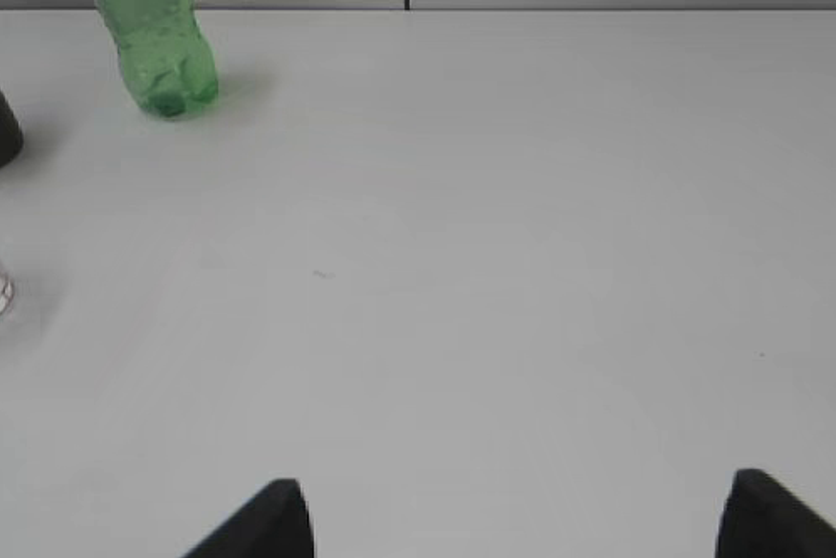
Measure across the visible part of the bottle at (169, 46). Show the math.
Physical size ≈ 5.2 cm
Edge pixels: (120, 65), (200, 35)
Size in pixels = √((200 - 120)² + (65 - 35)²) = 85 px
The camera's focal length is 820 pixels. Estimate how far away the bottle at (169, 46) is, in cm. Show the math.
Distance = focal length · physical size / size in pixels = 820 · 5.2 / 85 = 50.2 cm
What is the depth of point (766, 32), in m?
0.61
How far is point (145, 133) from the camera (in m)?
0.54
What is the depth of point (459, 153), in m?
0.53
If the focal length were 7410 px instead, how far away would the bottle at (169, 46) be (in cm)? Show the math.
Distance = focal length · physical size / size in pixels = 7410 · 5.2 / 85 = 453.3 cm
